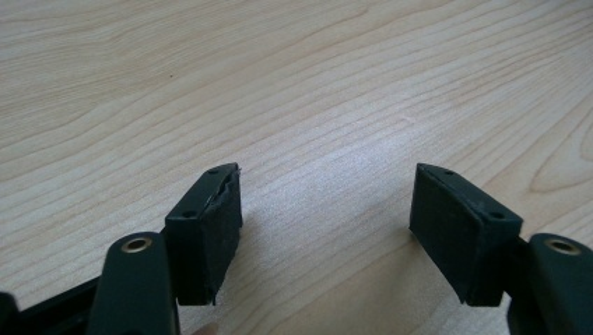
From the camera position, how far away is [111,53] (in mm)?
159

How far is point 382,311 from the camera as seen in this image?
0.094 metres

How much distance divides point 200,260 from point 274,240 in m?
0.042

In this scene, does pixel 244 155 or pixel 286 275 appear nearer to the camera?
pixel 286 275

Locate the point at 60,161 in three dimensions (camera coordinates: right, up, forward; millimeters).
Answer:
(-97, 3, 124)

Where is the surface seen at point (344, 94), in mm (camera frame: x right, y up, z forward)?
(23, 35, 143)

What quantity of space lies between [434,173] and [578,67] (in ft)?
0.438

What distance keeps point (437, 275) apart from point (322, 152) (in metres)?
0.061

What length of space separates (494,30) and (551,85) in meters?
0.046

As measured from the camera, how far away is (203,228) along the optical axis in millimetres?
66

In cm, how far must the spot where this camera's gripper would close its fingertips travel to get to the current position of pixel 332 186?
0.6

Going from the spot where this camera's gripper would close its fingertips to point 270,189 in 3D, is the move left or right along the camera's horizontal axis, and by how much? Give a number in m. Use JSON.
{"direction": "left", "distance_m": 0.020}

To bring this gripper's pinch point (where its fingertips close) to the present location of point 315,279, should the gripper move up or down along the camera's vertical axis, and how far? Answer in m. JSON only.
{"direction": "down", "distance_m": 0.029}

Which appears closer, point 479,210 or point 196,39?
point 479,210

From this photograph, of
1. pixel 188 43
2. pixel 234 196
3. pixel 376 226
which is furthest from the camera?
pixel 188 43

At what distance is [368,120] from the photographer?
0.441 feet

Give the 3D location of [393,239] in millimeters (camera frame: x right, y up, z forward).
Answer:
(34, -25, 106)

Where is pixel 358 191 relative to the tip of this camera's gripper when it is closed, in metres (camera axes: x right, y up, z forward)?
(0.014, -0.002, 0.003)

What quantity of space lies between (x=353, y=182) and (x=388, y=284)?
39mm

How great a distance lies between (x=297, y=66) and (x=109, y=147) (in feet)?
0.307

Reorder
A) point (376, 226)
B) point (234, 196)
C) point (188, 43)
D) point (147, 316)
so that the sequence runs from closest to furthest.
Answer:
point (147, 316) → point (234, 196) → point (376, 226) → point (188, 43)

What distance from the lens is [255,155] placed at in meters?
0.125

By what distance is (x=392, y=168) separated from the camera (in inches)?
4.79

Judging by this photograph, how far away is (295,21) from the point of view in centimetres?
17.3

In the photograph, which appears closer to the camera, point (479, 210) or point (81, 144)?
point (479, 210)

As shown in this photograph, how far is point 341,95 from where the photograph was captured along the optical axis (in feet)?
0.467

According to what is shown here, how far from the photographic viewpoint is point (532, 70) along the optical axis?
0.151 m
